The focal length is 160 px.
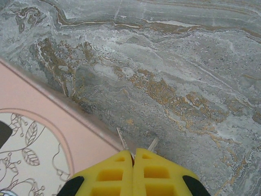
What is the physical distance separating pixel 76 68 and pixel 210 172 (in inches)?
8.24

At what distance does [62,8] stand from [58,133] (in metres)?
0.23

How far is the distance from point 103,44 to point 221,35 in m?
0.16

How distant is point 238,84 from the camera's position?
0.617 feet

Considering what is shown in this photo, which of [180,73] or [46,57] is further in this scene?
[46,57]

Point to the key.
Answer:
(123, 141)

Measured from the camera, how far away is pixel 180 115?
7.43 inches

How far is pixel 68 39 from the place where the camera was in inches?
9.35

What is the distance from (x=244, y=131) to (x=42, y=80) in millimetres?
265

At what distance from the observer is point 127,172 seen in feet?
0.22

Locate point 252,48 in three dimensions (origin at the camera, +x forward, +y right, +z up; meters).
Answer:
(0.196, 0.151, 0.062)

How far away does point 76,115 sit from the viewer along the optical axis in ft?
0.39

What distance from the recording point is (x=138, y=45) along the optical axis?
0.717ft

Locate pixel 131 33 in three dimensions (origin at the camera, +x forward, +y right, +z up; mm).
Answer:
(225, 1, 92)

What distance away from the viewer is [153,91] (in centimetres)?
20.0

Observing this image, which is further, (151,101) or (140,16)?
(140,16)

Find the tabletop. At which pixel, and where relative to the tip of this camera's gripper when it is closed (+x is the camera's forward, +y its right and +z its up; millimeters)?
(183, 61), offset (111, 67, 83)

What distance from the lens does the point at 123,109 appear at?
200 mm

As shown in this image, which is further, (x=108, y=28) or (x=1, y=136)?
(x=108, y=28)
